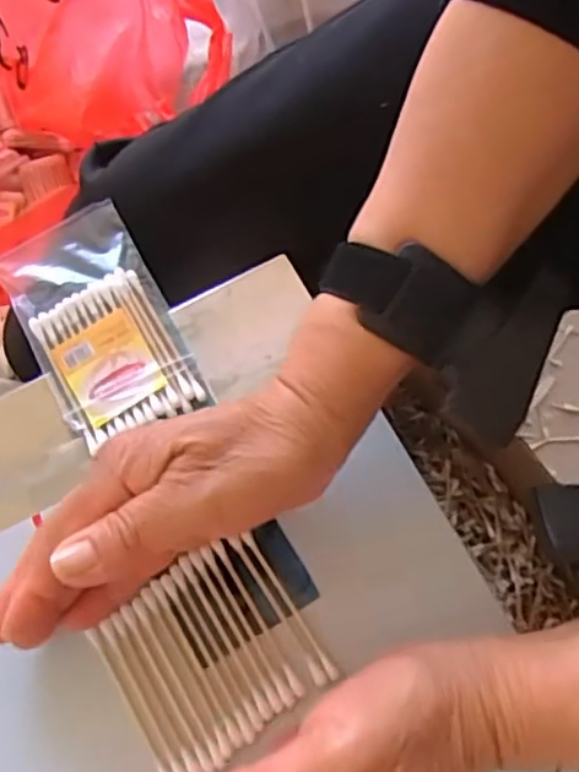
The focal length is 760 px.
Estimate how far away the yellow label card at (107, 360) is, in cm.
35.2
